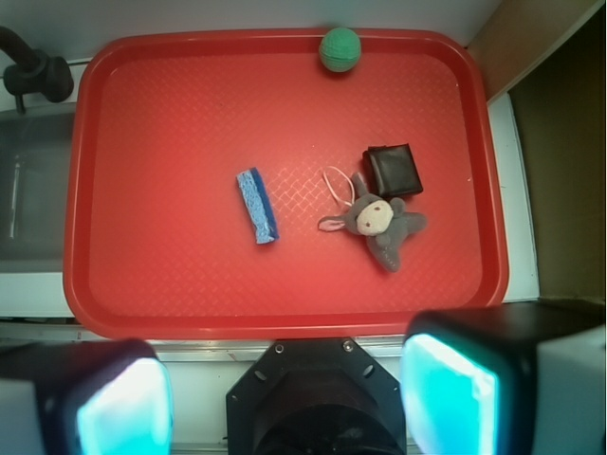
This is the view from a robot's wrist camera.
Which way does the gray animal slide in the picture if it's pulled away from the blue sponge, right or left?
right

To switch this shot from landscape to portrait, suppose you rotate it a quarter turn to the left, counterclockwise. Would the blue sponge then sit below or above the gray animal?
below

